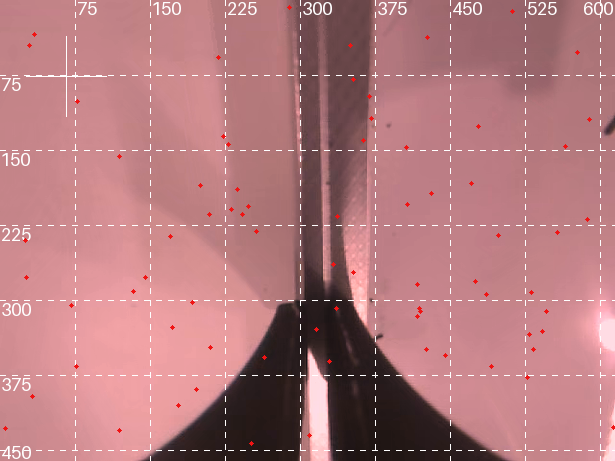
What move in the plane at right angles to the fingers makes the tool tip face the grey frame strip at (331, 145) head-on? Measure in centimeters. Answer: That's 0.3 cm to the right and 5.3 cm up.
